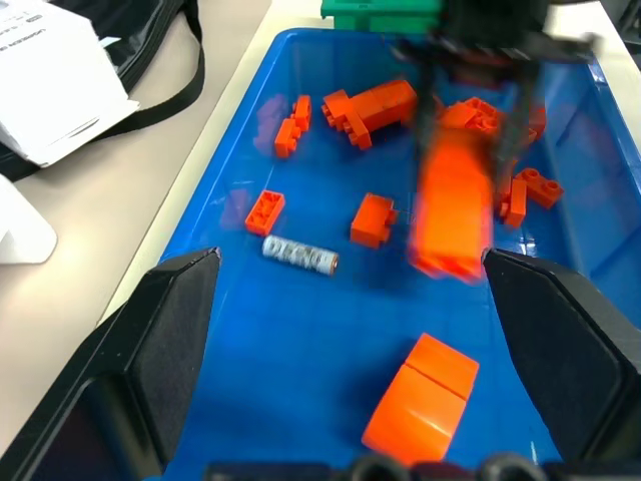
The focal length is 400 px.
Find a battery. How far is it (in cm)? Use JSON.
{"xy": [316, 260], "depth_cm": 23.2}
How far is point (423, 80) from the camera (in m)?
0.218
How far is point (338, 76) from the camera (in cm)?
32.3
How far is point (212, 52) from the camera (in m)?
0.412
